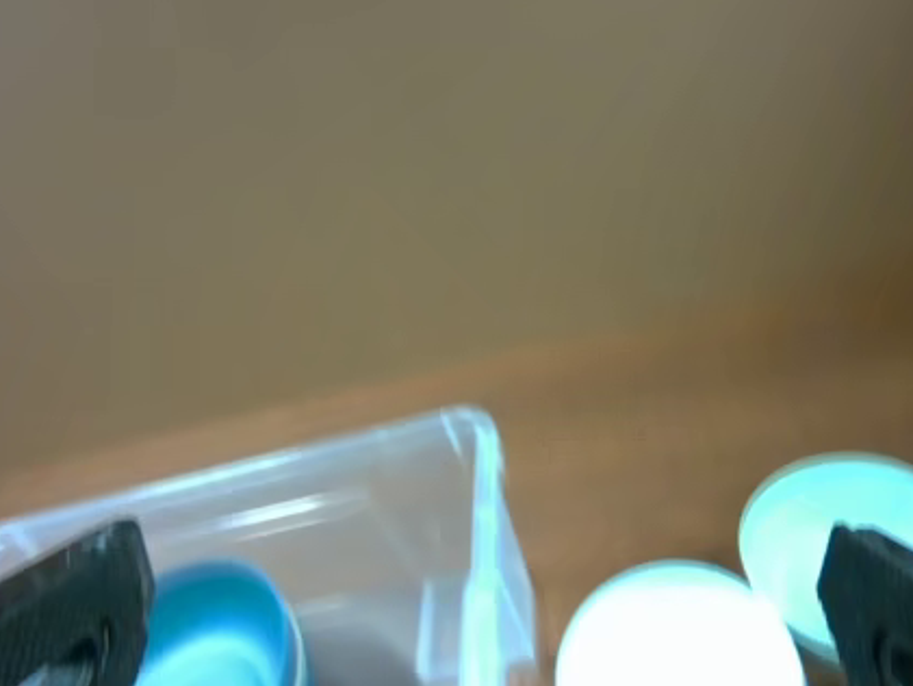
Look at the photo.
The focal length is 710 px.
Please say distance from gripper finger tip until the light blue bowl @ [859, 491]. Reply in plain English. The gap is 39.1 centimeters.
